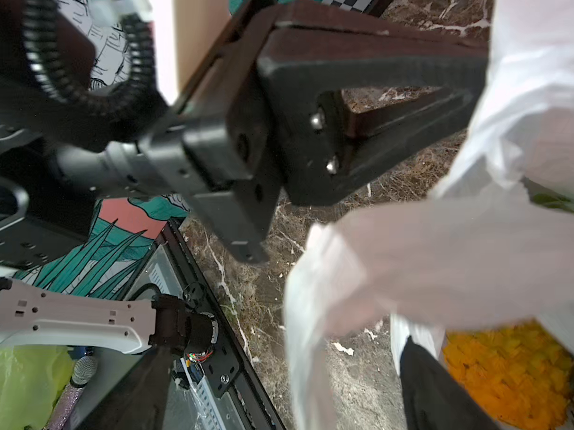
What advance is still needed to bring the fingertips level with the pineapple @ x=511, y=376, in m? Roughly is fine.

0.11 metres

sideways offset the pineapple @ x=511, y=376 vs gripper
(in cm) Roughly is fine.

19 centimetres right

